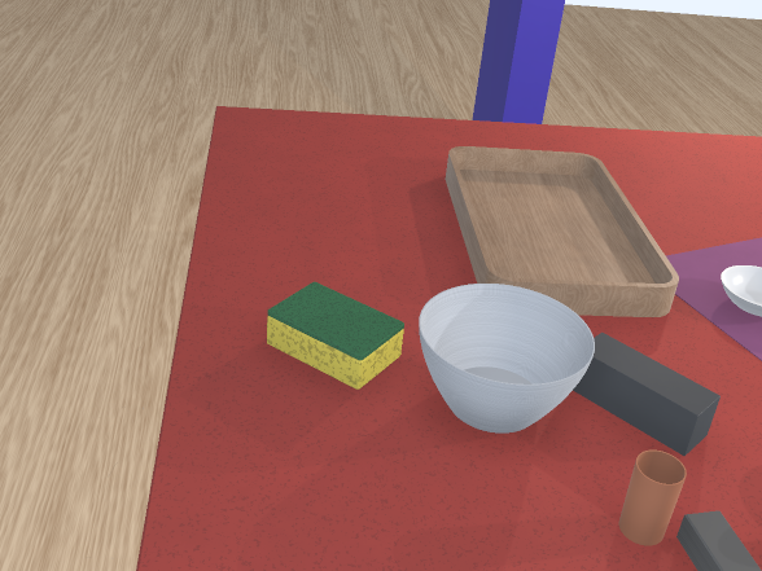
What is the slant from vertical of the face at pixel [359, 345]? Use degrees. Approximately 90°
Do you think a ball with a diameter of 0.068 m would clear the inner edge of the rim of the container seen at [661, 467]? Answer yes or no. No
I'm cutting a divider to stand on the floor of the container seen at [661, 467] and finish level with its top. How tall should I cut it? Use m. Approximately 0.062 m
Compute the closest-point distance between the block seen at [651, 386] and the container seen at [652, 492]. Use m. Approximately 0.087 m
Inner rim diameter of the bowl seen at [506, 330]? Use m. Approximately 0.151 m
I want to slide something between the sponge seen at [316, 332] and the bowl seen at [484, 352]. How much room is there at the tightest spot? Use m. Approximately 0.036 m
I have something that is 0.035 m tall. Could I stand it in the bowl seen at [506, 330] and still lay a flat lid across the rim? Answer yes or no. Yes
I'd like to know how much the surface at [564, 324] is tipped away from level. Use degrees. Approximately 76°
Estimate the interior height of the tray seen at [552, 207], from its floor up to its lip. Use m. Approximately 0.031 m
